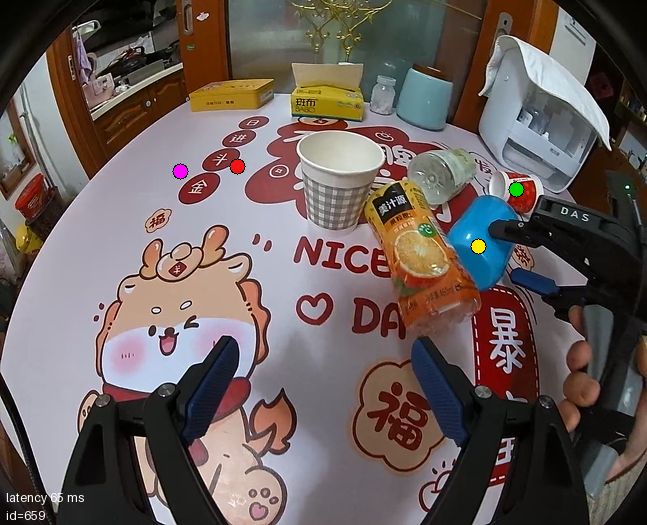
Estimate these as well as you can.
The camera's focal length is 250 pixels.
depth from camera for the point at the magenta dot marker approx. 0.299 m
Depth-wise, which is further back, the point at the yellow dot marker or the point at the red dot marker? the point at the red dot marker
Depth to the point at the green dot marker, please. approx. 0.265 m
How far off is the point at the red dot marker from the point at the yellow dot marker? approx. 0.305 m
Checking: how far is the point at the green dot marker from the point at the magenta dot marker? approx. 0.491 m
